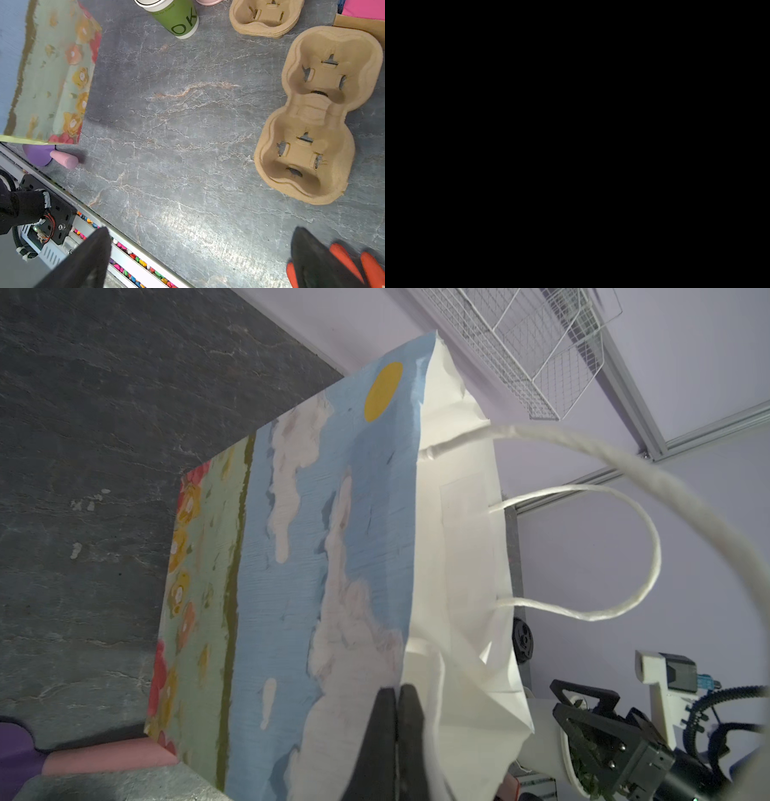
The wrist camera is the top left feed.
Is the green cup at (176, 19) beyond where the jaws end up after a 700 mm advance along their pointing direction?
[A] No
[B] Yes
A
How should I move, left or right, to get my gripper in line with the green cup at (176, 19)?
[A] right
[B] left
B
